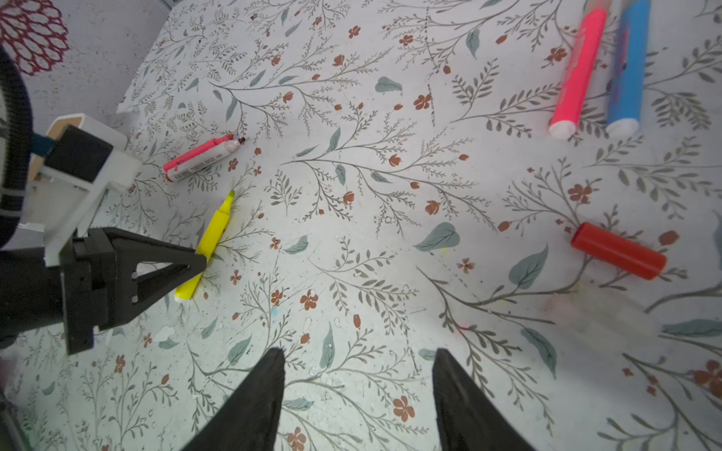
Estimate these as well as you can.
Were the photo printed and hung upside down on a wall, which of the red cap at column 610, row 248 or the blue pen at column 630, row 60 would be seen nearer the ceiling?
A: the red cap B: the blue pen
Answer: A
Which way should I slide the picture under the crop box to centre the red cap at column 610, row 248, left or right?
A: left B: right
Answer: A
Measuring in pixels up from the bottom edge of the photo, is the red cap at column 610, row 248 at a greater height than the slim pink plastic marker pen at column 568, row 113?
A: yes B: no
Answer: B
